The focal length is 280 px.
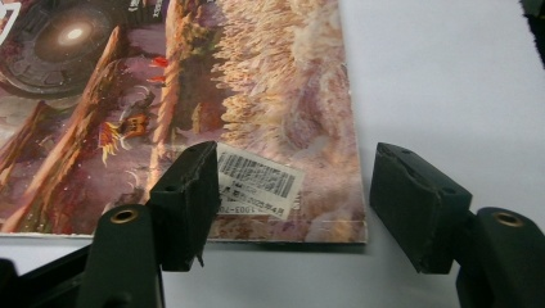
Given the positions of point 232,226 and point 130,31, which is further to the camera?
point 130,31

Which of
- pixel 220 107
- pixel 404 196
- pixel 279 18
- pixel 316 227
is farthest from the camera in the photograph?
pixel 279 18

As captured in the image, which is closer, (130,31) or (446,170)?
(446,170)

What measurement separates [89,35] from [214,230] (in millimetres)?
149

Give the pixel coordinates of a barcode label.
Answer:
[260,180]

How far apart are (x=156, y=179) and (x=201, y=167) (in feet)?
0.15

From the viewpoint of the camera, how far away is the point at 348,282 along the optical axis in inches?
3.70

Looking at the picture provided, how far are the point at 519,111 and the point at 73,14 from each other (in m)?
0.25

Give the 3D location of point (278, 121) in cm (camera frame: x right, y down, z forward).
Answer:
(0.3, -1.4, 12.1)

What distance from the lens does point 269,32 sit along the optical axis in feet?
0.49

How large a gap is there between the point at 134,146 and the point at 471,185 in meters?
0.14

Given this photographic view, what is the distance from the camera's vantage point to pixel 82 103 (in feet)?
0.46

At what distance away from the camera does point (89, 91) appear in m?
0.14

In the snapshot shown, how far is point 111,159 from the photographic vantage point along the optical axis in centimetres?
12.2

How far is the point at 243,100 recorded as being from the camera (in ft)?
0.42

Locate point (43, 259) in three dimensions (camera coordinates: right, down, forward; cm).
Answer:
(-9.1, 4.2, 11.0)

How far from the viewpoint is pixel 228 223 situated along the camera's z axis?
0.337 feet

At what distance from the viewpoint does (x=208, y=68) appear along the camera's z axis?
0.14 m
